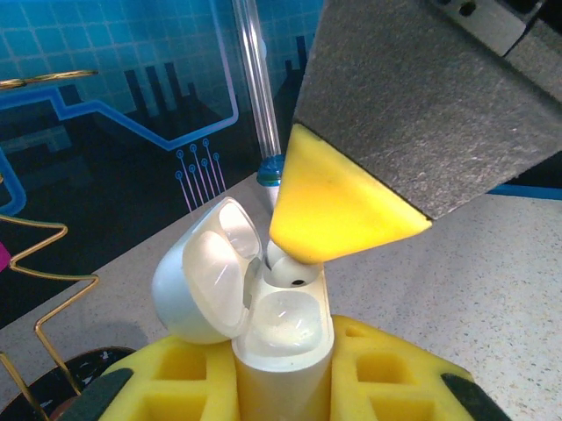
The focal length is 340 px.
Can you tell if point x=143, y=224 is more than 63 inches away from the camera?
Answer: No.
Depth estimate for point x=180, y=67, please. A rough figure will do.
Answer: Roughly 26 inches.
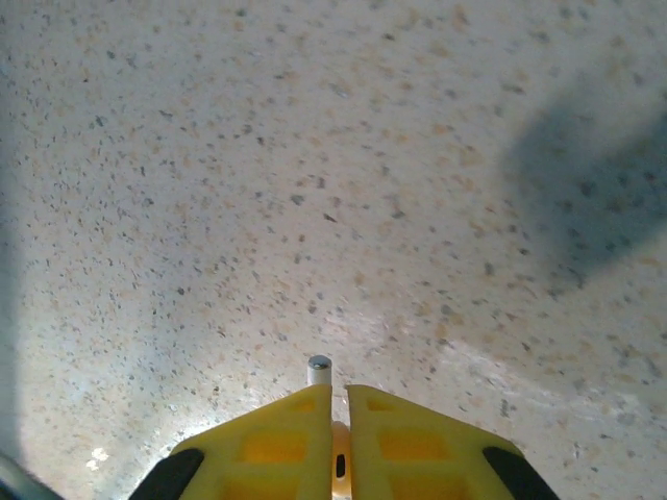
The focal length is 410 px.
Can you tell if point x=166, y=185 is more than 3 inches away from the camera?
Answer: Yes.
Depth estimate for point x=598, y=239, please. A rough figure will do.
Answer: Roughly 3 inches.
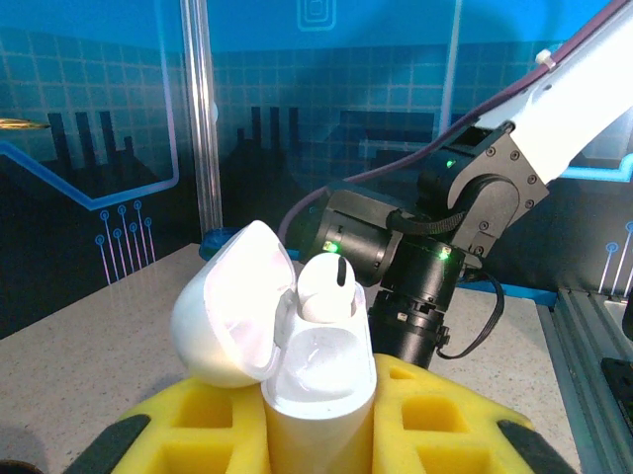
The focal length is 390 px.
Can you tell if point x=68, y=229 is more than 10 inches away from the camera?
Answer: Yes.
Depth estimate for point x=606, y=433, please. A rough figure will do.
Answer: Roughly 15 inches.
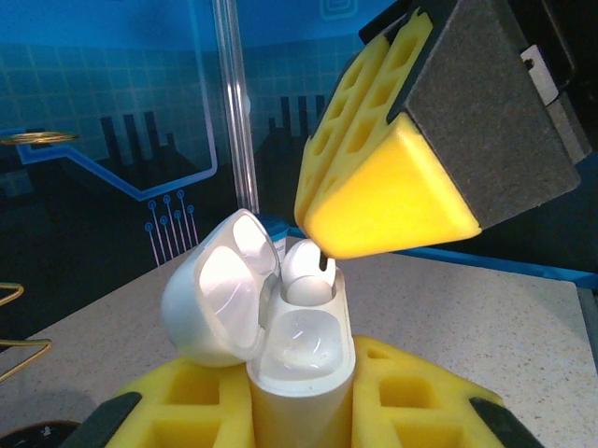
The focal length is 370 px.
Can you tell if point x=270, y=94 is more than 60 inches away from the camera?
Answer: No.
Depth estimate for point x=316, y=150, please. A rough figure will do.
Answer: Roughly 5 inches.
